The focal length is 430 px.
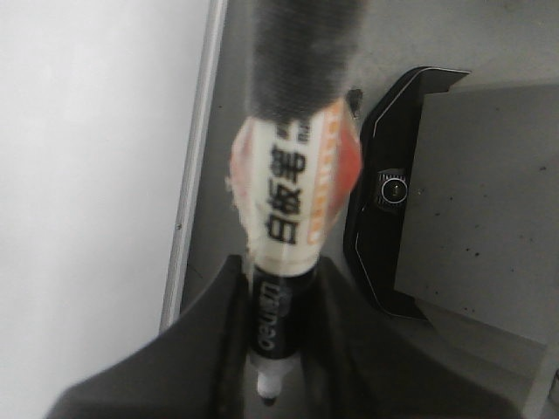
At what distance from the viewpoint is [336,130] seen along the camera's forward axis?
0.080 m

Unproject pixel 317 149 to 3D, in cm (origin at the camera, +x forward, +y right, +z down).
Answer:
(7.9, 0.7, -0.7)

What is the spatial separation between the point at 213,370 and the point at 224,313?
22mm

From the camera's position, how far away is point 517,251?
514mm

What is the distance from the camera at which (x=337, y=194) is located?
9.6cm

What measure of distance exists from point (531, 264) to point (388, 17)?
0.716m

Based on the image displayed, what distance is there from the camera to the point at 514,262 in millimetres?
518

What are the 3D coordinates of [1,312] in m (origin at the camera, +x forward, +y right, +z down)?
(0.256, -0.166, 0.073)

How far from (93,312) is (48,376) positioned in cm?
4.7

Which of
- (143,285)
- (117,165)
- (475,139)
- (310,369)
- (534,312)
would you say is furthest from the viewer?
(475,139)

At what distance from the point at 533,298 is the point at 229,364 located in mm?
508

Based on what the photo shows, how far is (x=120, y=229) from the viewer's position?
1.029 ft

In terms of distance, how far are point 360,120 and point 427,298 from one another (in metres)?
0.472

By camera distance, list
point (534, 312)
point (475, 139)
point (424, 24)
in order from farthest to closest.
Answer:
point (424, 24) → point (475, 139) → point (534, 312)

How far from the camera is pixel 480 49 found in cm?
99.5

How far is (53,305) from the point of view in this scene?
28.2 cm

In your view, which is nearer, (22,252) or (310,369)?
(310,369)

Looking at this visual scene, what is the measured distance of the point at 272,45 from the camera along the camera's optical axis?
7.0cm

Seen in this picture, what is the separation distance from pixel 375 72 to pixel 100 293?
865 mm

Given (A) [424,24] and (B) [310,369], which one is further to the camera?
(A) [424,24]

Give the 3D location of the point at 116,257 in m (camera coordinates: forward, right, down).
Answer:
(0.314, -0.119, 0.049)

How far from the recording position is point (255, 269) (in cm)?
9.8

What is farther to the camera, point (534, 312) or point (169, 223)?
point (534, 312)
